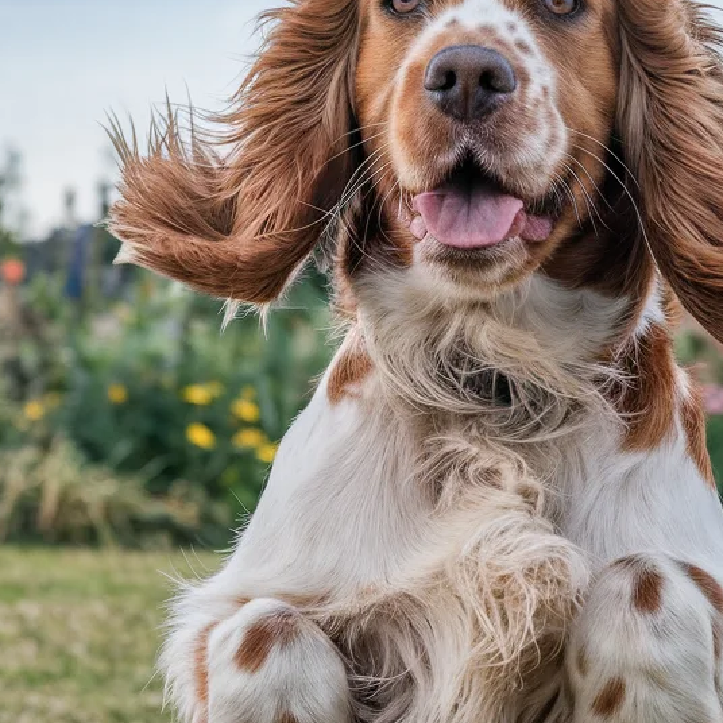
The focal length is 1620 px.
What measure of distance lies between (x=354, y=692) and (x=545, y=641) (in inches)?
10.3

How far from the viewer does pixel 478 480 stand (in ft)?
7.08

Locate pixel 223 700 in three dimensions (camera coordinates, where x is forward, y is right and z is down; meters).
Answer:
(1.95, -0.16, 0.41)

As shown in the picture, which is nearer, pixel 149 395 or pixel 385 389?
pixel 385 389

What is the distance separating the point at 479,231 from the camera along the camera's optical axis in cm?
212

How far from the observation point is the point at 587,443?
2166 mm

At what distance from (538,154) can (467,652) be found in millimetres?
645

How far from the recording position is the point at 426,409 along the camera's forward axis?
225 centimetres

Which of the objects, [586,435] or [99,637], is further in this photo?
[99,637]

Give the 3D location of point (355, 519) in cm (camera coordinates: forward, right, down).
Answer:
(214, -1, 21)

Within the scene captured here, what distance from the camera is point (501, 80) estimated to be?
2.07m

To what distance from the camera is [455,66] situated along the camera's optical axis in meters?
2.07

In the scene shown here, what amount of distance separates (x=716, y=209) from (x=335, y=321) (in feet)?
1.94

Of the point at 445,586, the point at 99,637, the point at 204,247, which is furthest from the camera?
the point at 99,637

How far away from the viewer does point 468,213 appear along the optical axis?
6.99 ft

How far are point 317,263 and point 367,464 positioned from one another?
51cm

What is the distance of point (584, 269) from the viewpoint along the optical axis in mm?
2268

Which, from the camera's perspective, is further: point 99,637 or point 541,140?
point 99,637

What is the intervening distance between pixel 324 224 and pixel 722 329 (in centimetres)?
61

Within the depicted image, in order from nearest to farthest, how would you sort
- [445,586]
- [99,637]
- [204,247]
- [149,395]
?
[445,586] → [204,247] → [99,637] → [149,395]

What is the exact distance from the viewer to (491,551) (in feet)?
6.72

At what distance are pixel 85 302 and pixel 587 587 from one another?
28.7 feet

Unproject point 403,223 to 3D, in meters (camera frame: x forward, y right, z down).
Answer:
(2.23, 0.06, -0.19)
